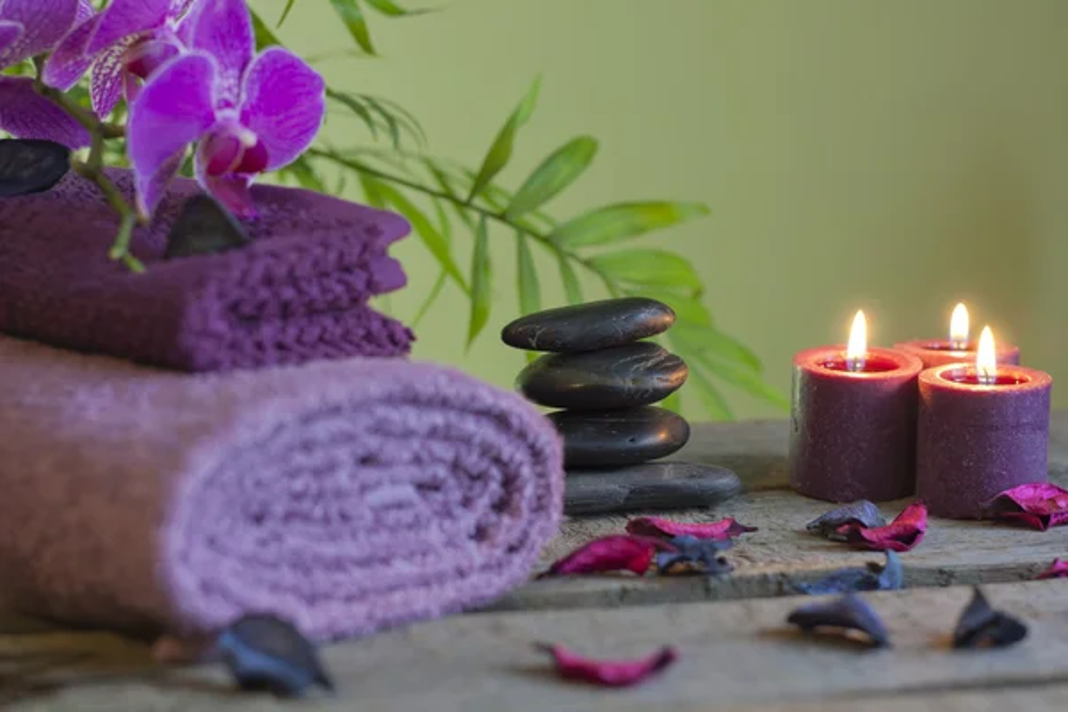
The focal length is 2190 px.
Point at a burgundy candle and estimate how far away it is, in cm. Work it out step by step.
Location: (979, 431)
Edges: (944, 515), (1010, 365)
Span in pixels = sqrt((1010 - 944)**2 + (515 - 365)**2) = 164 px
Physical span ~ 6.3 cm
Depth = focal length * physical span / span in pixels = 2190 * 6.3 / 164 = 84.1 cm
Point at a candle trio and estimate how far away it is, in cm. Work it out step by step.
Location: (917, 420)
Edges: (791, 422), (1049, 419)
Span in pixels = sqrt((1049 - 791)**2 + (422 - 419)**2) = 258 px
Physical span ~ 10.3 cm
Depth = focal length * physical span / span in pixels = 2190 * 10.3 / 258 = 87.4 cm
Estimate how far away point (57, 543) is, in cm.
69.4
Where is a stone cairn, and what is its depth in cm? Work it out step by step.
Location: (604, 380)
Edges: (550, 310), (663, 456)
Span in pixels = sqrt((663 - 550)**2 + (456 - 310)**2) = 185 px
Physical span ~ 7.2 cm
Depth = focal length * physical span / span in pixels = 2190 * 7.2 / 185 = 85.2 cm
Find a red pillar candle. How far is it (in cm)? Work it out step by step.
Location: (853, 422)
Edges: (849, 501), (860, 314)
Span in pixels = sqrt((860 - 849)**2 + (501 - 314)**2) = 187 px
Physical span ~ 7.5 cm
Depth = focal length * physical span / span in pixels = 2190 * 7.5 / 187 = 87.8 cm
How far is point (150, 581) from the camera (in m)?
0.666
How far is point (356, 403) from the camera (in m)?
0.707
